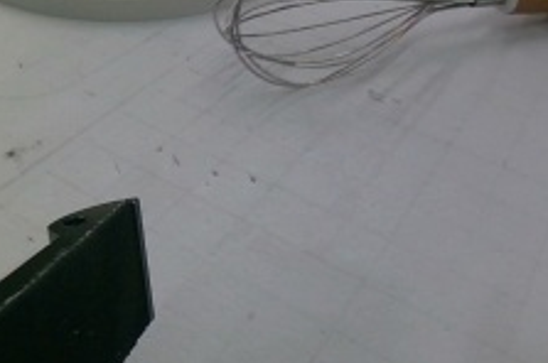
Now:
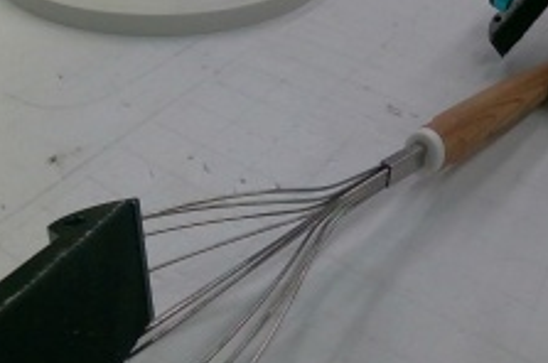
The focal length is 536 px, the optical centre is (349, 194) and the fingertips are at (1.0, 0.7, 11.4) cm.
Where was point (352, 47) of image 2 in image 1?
[332, 31]
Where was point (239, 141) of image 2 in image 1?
[211, 131]
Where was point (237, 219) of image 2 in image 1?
[207, 214]
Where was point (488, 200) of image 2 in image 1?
[475, 189]
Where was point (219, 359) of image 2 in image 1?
out of view
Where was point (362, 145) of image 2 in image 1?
[342, 133]
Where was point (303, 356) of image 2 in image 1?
[277, 360]
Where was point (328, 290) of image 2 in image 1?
[304, 288]
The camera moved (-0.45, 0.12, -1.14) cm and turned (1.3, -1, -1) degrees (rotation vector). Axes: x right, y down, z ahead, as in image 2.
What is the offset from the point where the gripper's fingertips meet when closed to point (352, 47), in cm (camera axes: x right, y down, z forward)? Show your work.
Same point in image 1: (332, 31)
Lens distortion: small
Without the rotation = (332, 31) rotated by (-1.3, 1, 1) degrees = (344, 44)
Parallax in x = 344 - 352 = -8 px, too small to triangulate
Estimated depth: about 29.6 cm
Right of the camera = (x - centre x) * depth / focal length = (352 - 349) * 29.6 / 536 = 0.2 cm
Down from the camera = (y - centre y) * depth / focal length = (47 - 194) * 29.6 / 536 = -8.1 cm
From the fingertips = (right, down, depth) - fingertips = (0.2, -8.1, 29.6) - (1.0, 0.7, 11.4) = (-0.8, -8.8, 18.2) cm
Between the fingers? no
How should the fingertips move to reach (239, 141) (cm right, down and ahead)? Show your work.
Same point in image 1: (211, 131)
Lens distortion: small
Without the rotation = (211, 131) rotated by (-1.3, 1, 1) degrees = (222, 141)
Parallax in x = 222 - 239 = -17 px
Pixels from centre = 222 - 349 = -127 px
Depth = (focal length * move right - pixels from centre * move ahead) / parallax = (536 * (-0.45) - (-127) * (-1.14)) / (-17) = (-241.2 - 144.78) / (-17) = -385.98 / (-17) = 22.7 cm
Right of the camera = (x - centre x) * depth / focal length = (239 - 349) * 22.7 / 536 = -4.7 cm
Down from the camera = (y - centre y) * depth / focal length = (141 - 194) * 22.7 / 536 = -2.2 cm
From the fingertips = (right, down, depth) - fingertips = (-4.7, -2.2, 22.7) - (1.0, 0.7, 11.4) = (-5.7, -2.9, 11.3) cm
Between the fingers? no
